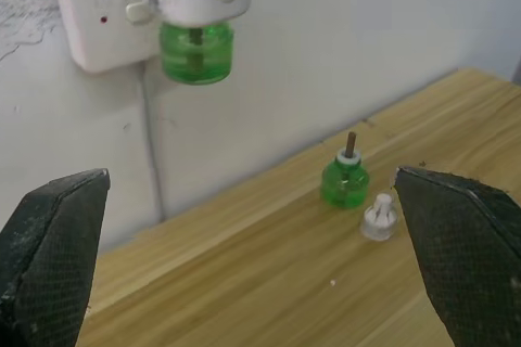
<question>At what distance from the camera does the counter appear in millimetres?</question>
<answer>341 millimetres.</answer>
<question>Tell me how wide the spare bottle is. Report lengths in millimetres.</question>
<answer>41 millimetres.</answer>
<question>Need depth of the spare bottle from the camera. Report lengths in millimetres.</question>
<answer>409 millimetres.</answer>
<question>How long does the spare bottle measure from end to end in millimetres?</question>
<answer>59 millimetres.</answer>
